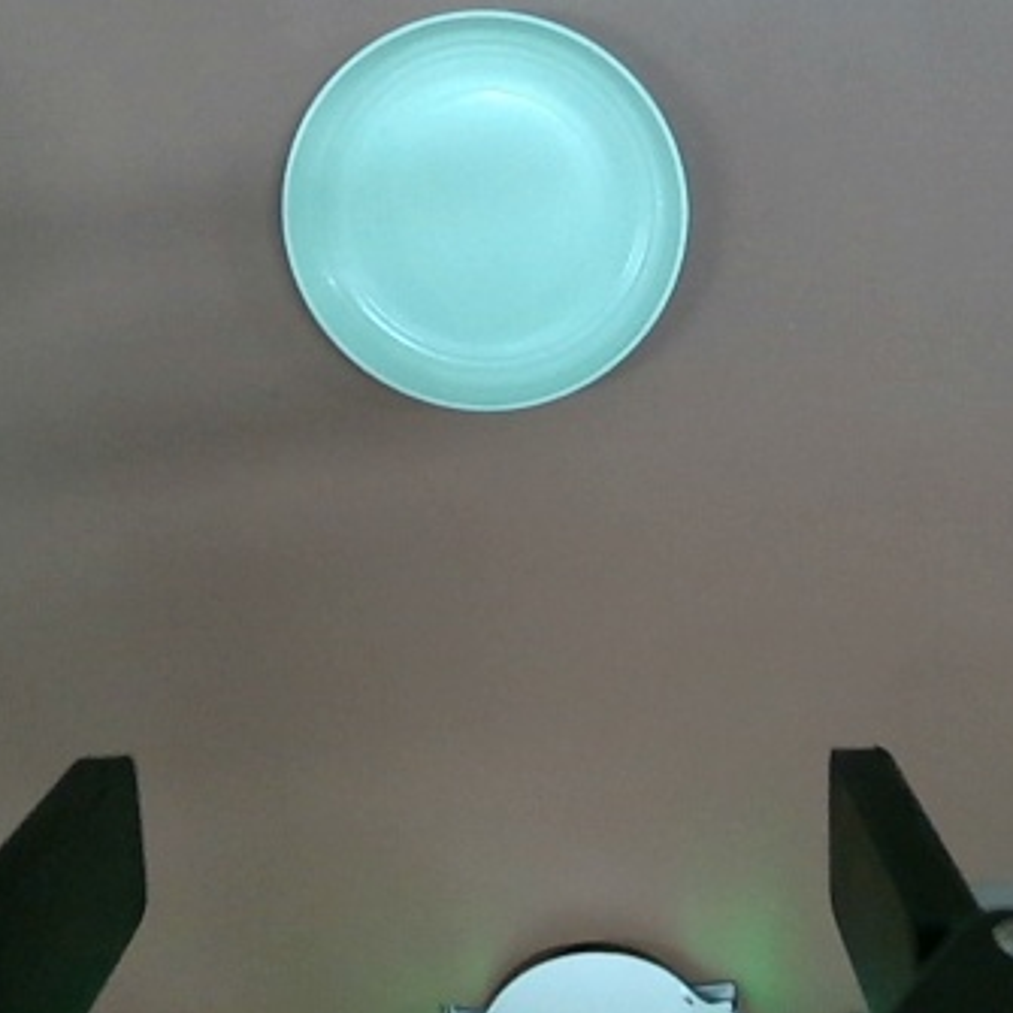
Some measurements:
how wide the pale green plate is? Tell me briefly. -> Something like 19.8 cm.
